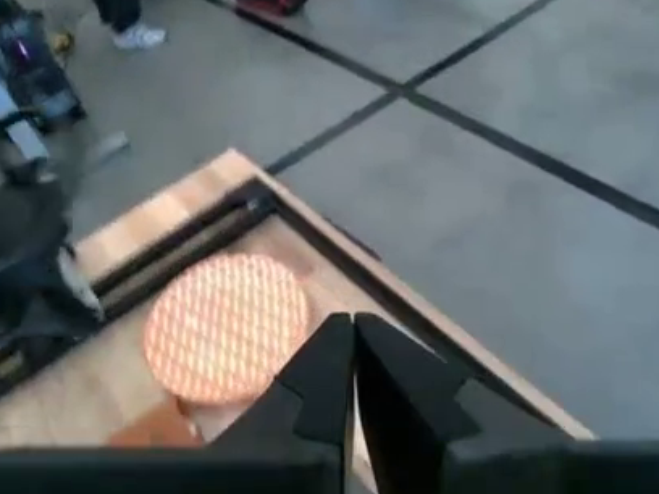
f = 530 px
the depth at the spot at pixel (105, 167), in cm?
220.0
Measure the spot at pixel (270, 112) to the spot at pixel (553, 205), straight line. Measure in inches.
48.2
